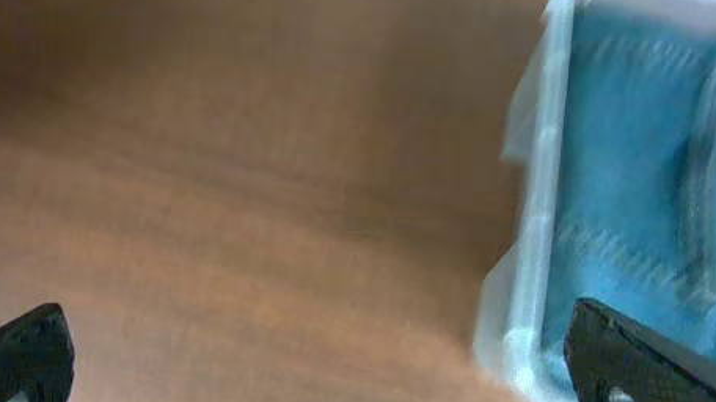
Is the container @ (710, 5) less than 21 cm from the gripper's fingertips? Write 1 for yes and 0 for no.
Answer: 0
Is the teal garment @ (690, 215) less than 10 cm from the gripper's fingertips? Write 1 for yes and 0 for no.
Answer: 0
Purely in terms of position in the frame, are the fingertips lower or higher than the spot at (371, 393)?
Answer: higher
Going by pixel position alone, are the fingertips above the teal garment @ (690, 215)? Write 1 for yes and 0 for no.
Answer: 0
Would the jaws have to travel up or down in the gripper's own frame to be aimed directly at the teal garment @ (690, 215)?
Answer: down
